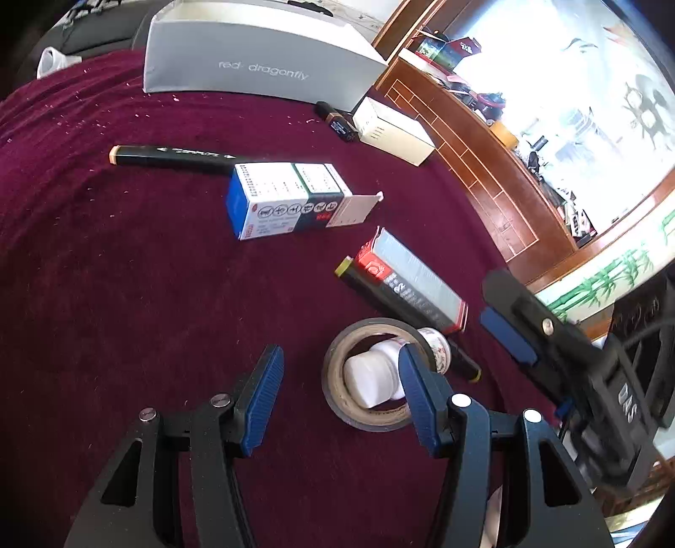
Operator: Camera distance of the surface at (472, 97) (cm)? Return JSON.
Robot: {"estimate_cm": 70.9}
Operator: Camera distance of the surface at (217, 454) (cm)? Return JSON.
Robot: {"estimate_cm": 5.1}
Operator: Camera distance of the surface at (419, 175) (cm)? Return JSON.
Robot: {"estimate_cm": 31.9}
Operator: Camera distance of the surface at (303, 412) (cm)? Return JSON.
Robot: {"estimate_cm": 12.4}
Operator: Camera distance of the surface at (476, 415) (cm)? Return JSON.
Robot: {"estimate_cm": 6.2}
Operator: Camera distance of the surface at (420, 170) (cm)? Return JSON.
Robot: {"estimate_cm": 32.7}
